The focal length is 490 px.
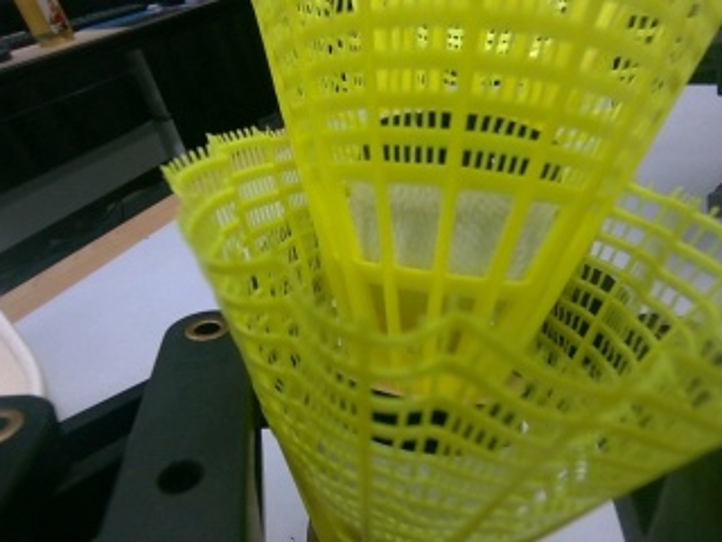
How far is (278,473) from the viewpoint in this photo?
0.733 feet

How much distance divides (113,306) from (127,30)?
1.092 meters

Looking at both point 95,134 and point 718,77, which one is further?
point 95,134

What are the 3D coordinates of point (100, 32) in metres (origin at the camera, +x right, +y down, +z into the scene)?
(-0.645, -0.591, 1.229)

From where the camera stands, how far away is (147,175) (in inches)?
76.07

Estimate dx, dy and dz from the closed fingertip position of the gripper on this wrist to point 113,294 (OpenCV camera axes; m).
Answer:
(-0.201, 0.016, 0.265)

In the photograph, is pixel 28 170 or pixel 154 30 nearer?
pixel 154 30

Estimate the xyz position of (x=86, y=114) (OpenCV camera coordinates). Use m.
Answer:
(-0.917, -0.526, 1.664)

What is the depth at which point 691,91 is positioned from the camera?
18.83 inches

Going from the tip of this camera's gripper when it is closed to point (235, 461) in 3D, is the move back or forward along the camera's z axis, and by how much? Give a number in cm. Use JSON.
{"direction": "back", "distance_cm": 5.2}

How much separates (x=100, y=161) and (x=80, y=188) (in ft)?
0.382

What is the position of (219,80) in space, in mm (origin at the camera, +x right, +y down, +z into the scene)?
(-605, -822, 2126)

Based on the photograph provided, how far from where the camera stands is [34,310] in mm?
401

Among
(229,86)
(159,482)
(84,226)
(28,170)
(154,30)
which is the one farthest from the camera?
(229,86)

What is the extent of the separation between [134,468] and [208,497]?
0.011 metres

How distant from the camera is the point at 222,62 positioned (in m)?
2.118

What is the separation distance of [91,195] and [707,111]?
1.806m

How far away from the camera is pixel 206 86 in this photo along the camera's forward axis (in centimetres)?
206.1

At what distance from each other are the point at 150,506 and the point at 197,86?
2199 millimetres

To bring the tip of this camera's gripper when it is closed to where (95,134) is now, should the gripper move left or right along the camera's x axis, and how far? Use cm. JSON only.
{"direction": "left", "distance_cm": 92.8}

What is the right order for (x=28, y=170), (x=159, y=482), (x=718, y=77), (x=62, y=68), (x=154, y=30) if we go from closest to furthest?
(x=159, y=482)
(x=718, y=77)
(x=62, y=68)
(x=154, y=30)
(x=28, y=170)

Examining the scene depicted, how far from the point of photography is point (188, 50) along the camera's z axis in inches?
76.52

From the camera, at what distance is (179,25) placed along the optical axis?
129.5cm

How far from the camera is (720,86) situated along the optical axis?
271 mm

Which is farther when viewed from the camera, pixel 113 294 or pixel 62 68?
pixel 62 68

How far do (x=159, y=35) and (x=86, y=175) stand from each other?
2.192 feet

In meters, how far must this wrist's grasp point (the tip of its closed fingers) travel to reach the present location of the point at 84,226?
1.941
